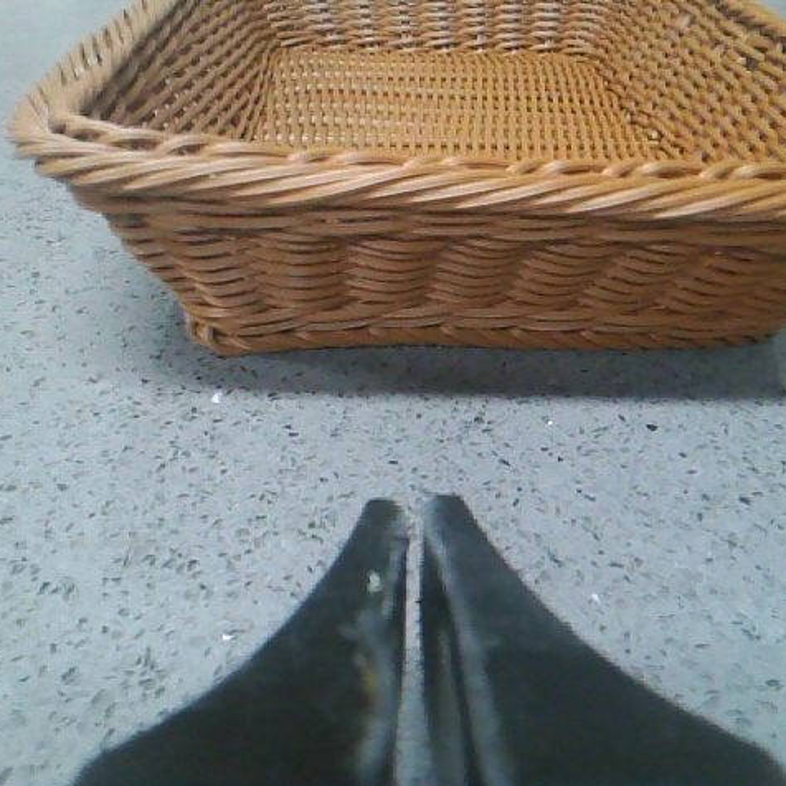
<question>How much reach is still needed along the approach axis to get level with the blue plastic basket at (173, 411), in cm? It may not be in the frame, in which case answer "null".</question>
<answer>null</answer>
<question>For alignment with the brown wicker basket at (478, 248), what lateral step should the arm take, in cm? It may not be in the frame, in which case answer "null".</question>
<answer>right 1.7 centimetres</answer>
